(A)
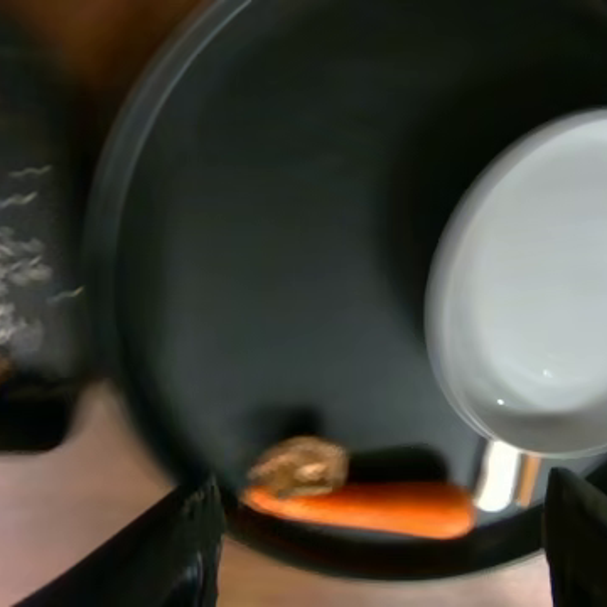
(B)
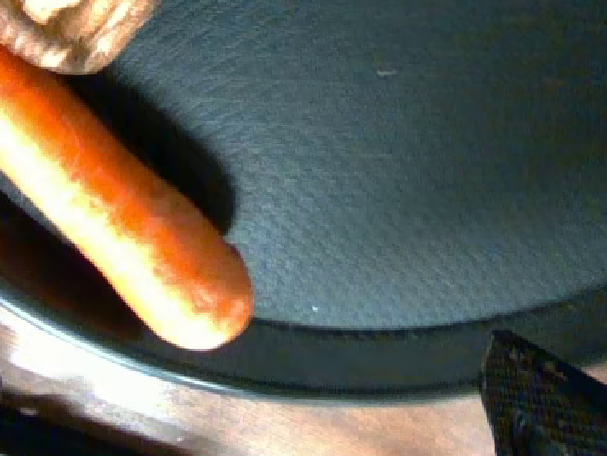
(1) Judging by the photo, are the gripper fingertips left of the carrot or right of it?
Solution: right
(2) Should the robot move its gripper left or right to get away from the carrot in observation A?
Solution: left
